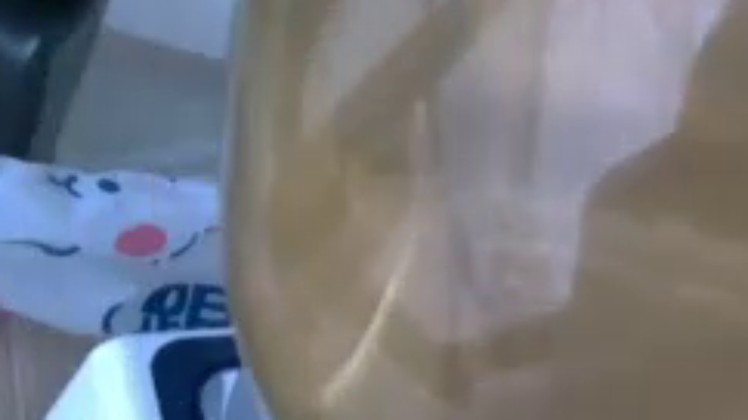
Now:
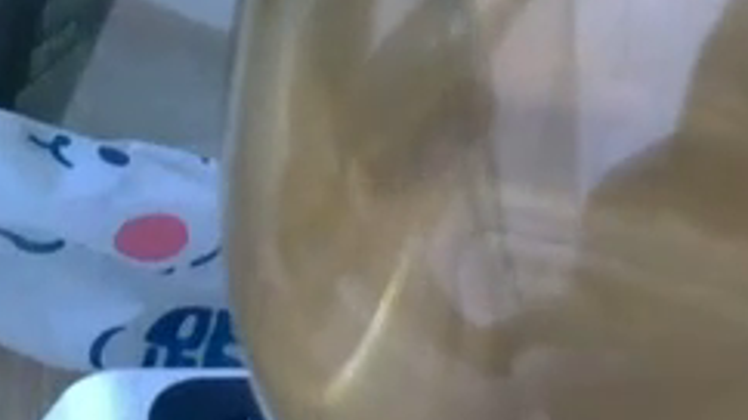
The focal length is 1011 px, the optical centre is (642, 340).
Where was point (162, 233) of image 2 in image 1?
[148, 237]
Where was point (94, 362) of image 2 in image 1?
[105, 329]
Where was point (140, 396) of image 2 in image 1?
[143, 354]
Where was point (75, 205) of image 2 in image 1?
[85, 223]
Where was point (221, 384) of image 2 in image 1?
[203, 341]
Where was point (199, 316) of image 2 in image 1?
[179, 290]
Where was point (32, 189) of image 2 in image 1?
[55, 216]
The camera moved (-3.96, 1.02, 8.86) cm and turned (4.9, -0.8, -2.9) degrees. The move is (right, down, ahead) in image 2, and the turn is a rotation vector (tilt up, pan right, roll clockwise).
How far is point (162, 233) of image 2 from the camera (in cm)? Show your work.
In image 1: (148, 237)
Lens distortion: small
Corrected for the turn = (148, 237) rotated by (-4.9, 0.8, 2.9) degrees = (172, 300)
Parallax in y = 300 − 233 = 67 px
Pixels from centre = 300 − 340 = -40 px
Depth = (focal length × move down − pixels from centre × move ahead) / parallax = (1011 × 1.02 − (-40) × 8.86) / 67 = (1031.22 − (-354.4)) / 67 = 1385.62 / 67 = 20.7 cm
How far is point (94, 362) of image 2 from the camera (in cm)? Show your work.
In image 1: (105, 329)
Lens distortion: small
Corrected for the turn = (105, 329) rotated by (-4.9, 0.8, 2.9) degrees = (121, 389)
Parallax in x = 121 − 94 = 27 px
Pixels from centre = 121 − 642 = -521 px
Depth = (focal length × move right − pixels from centre × move ahead) / parallax = (1011 × (-3.96) − (-521) × 8.86) / 27 = (-4003.56 − (-4616.06)) / 27 = 612.5 / 27 = 22.7 cm
